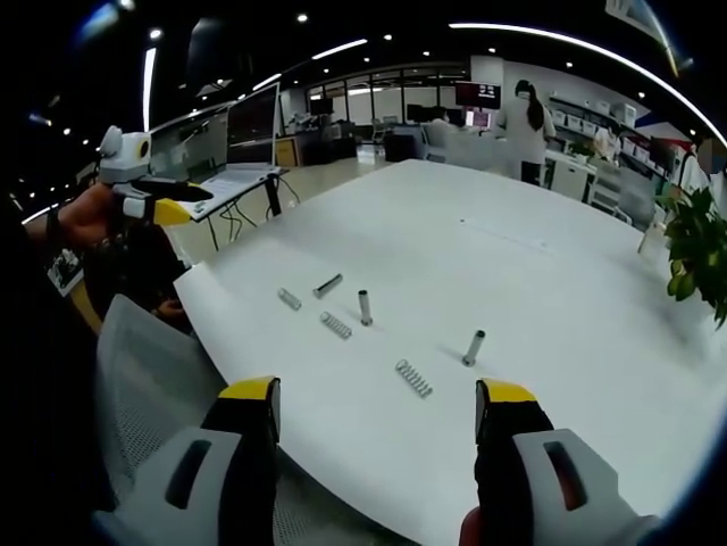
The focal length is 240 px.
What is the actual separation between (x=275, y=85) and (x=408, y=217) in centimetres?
50.6

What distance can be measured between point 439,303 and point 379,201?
43.8 centimetres

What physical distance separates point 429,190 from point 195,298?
0.75 m

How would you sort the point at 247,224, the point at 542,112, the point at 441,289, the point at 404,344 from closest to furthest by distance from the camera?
the point at 404,344 → the point at 441,289 → the point at 542,112 → the point at 247,224

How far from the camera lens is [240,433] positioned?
0.06 meters

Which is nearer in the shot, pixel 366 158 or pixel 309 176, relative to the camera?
pixel 309 176

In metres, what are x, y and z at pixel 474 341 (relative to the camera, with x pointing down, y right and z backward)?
(0.071, 0.114, -0.247)

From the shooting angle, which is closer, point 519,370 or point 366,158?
point 519,370

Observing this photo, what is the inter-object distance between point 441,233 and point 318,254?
27.5 centimetres

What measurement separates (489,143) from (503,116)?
50.77 inches

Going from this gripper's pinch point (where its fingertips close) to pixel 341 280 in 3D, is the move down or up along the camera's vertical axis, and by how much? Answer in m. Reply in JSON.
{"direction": "up", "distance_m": 0.058}

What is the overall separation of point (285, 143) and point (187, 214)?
5370mm

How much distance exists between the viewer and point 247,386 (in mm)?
86

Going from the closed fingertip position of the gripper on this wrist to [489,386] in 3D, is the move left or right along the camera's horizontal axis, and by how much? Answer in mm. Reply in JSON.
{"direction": "right", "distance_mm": 47}

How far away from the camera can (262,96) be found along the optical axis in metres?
0.47

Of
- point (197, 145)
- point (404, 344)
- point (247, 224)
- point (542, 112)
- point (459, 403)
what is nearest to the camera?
point (459, 403)

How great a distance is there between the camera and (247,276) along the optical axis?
44.9cm

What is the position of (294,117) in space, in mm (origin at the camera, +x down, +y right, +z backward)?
(-3774, -1838, -4535)

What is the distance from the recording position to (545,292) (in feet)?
1.15

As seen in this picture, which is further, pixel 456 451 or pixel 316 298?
pixel 316 298

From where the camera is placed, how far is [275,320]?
35.4 cm

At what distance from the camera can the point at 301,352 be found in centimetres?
30.6

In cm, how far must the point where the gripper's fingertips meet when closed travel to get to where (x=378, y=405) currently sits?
14.2

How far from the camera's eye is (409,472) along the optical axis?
0.18 m

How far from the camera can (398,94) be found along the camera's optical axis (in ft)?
14.66

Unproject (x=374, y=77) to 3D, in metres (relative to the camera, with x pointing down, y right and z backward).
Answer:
(-4.932, 0.034, -4.414)

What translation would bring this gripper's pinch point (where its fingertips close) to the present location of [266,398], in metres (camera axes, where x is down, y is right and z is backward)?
(-0.014, -0.047, 0.045)
